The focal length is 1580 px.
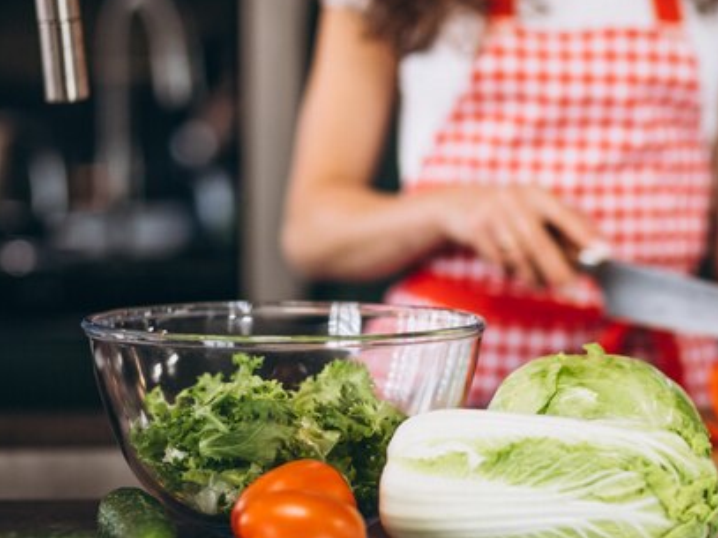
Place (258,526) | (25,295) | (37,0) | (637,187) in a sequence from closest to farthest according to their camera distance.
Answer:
(258,526) → (37,0) → (637,187) → (25,295)

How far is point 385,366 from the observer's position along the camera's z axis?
116cm

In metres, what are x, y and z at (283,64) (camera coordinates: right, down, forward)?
(-0.15, -0.42, 3.24)

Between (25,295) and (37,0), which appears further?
(25,295)

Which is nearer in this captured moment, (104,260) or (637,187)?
(637,187)

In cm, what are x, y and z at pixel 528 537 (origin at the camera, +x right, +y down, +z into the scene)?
(11, 18, 105)

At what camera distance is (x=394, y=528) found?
1.08 m

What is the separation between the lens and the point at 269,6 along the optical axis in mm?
3244

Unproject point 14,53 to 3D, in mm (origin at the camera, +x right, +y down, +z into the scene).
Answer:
(-790, -495, 3673)

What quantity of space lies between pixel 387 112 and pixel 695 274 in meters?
0.58

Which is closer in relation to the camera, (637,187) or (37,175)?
(637,187)

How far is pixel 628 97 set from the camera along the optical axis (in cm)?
225

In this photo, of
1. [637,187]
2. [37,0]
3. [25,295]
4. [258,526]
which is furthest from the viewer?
[25,295]

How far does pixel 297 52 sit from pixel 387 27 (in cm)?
105

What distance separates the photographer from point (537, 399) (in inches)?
43.9

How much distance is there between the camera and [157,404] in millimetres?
1149

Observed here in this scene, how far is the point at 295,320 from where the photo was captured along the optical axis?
4.50 ft

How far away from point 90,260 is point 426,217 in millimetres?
1456

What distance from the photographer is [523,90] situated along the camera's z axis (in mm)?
2256

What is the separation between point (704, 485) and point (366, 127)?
1.30 meters

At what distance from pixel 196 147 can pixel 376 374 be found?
2480 mm

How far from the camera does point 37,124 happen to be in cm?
368

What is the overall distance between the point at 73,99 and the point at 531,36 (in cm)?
116
